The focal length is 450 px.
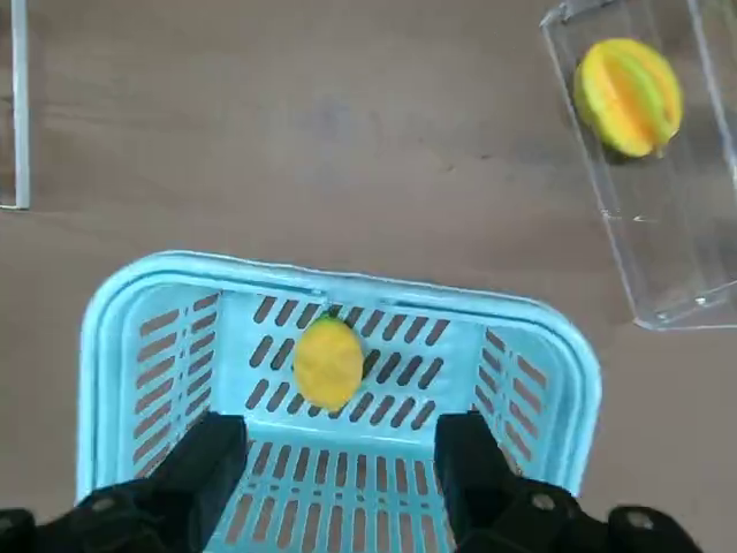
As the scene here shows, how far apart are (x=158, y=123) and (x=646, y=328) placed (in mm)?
524

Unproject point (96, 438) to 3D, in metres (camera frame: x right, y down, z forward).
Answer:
(-0.175, 0.100, 0.280)

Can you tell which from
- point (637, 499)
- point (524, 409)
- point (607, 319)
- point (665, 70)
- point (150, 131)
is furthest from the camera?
point (637, 499)

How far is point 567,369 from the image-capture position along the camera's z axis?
280 millimetres

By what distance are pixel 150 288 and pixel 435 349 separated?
278mm

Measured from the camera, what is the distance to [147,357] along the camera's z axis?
0.320 meters

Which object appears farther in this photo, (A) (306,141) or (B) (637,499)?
(B) (637,499)

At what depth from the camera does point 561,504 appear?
91 millimetres

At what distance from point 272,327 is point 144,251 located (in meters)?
0.147

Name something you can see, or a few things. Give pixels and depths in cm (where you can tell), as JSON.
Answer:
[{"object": "blue basket", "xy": [346, 282], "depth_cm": 26.5}, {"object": "clear rack", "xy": [668, 254]}, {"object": "ribbed yellow-green fruit", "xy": [628, 95], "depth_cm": 36.0}, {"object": "yellow fruit", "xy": [329, 362], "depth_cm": 39.9}]

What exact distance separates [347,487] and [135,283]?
25.7 cm

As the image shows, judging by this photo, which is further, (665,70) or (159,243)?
(159,243)

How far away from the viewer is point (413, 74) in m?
0.412

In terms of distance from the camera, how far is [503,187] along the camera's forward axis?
429mm

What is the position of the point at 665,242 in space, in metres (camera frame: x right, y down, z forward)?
(0.290, -0.038, 0.437)

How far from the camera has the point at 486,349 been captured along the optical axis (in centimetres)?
42.2

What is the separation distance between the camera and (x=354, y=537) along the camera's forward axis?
35.5 cm

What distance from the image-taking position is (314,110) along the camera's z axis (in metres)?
0.418
